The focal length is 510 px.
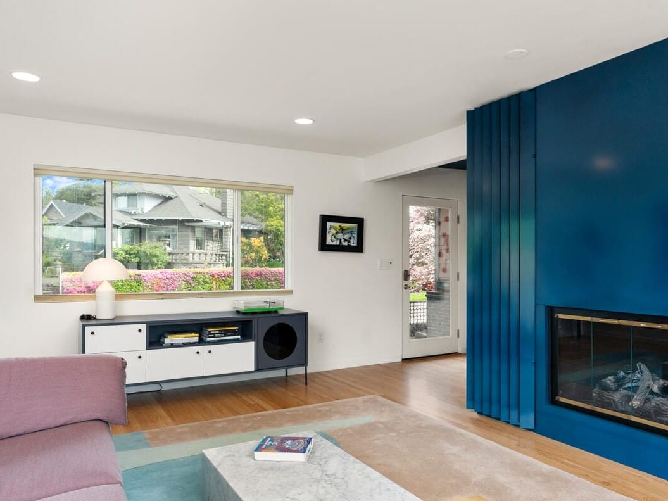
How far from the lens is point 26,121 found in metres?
4.29

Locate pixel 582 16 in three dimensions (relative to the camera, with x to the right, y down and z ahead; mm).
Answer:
(1235, -1162, 2566)

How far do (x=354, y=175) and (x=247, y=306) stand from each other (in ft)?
6.64

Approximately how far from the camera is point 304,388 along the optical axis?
15.7 ft

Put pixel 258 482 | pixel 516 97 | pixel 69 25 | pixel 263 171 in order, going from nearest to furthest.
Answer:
pixel 258 482 < pixel 69 25 < pixel 516 97 < pixel 263 171

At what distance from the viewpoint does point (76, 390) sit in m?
2.37

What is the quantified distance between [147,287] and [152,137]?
138 cm

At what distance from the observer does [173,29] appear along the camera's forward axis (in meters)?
2.74

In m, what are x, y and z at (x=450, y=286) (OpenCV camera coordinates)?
(1.51, 0.47, 6.57)

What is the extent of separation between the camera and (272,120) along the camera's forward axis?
4.43m

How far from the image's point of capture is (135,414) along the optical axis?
402 centimetres

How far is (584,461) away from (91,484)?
2.66 m

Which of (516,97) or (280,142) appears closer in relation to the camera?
(516,97)

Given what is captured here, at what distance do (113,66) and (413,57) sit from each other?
1.85 meters

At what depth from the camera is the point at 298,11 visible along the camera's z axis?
2.54 metres

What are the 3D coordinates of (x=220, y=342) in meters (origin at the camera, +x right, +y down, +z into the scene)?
(-1.02, 0.84, 4.59)

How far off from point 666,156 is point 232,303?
150 inches

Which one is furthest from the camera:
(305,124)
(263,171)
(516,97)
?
(263,171)

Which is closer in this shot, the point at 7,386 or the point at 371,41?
the point at 7,386

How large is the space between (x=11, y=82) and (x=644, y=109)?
13.0 feet

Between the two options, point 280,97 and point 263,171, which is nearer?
point 280,97

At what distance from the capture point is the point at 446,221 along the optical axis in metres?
6.60

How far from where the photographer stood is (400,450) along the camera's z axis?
3.13 meters
